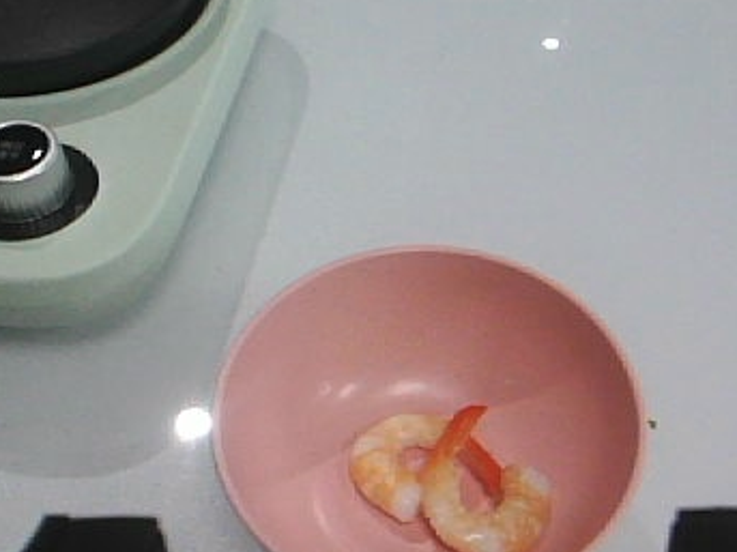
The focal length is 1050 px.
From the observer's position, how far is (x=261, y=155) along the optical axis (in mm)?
484

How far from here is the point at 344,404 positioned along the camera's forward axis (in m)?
0.374

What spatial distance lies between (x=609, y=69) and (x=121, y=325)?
0.874 ft

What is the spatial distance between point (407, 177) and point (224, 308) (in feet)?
0.347

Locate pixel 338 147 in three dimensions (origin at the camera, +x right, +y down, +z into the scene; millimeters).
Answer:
(-14, -59, 487)

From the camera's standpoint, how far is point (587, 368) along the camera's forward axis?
349mm

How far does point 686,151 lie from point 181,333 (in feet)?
0.791

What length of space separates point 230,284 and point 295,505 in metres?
0.118

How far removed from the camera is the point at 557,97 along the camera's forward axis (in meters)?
0.506

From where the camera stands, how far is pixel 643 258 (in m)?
0.437

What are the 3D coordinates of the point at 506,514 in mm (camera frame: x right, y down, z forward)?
(45, 79, 343)

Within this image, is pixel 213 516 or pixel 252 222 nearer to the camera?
pixel 213 516

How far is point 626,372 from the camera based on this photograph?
0.331m

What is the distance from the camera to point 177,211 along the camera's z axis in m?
0.399

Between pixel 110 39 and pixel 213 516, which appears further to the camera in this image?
pixel 110 39

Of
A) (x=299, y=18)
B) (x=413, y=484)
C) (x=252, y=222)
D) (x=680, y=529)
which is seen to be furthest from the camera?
(x=299, y=18)

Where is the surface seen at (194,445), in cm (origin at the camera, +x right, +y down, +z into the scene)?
(-6.3, 6.2, 38.5)

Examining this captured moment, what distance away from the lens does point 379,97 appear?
1.668ft

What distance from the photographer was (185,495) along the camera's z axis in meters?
0.371

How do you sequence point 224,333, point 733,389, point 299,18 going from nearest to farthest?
point 733,389 → point 224,333 → point 299,18

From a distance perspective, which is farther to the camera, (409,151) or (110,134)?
(409,151)

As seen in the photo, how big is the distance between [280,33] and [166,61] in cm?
12.3

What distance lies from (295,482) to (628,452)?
0.363ft
